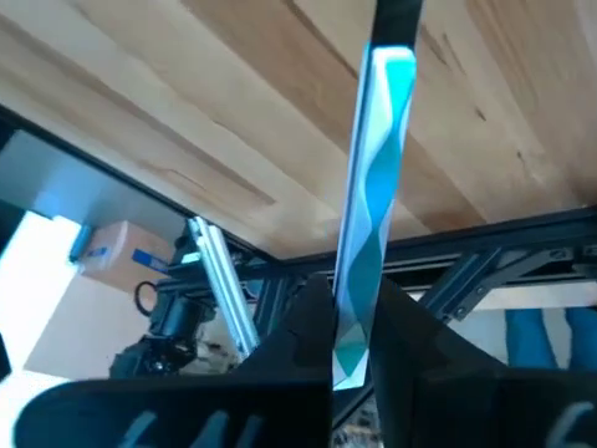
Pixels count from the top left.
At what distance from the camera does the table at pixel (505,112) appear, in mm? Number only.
193
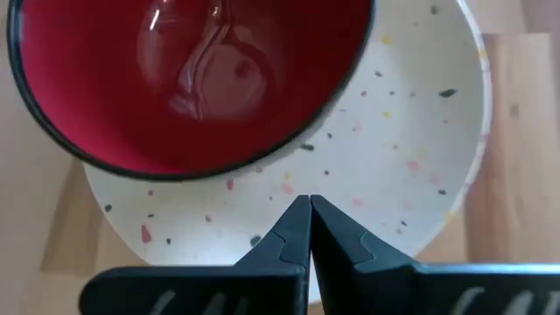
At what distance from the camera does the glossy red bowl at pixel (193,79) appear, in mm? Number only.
136
